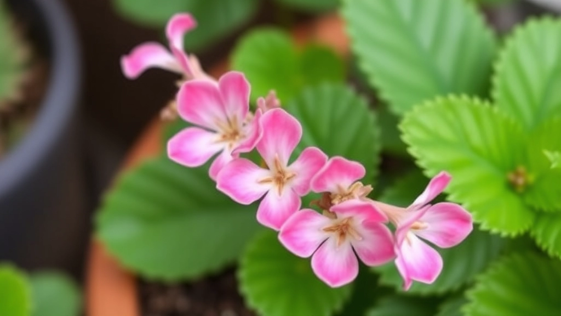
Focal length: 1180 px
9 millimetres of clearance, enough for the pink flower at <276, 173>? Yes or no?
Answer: no
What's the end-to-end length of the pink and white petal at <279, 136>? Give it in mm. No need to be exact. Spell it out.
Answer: twelve millimetres
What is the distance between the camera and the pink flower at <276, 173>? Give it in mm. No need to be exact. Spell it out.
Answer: two hundred forty-three millimetres
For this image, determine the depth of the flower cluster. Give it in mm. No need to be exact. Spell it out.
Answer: two hundred forty-one millimetres
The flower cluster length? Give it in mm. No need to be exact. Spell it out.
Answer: seventy-seven millimetres
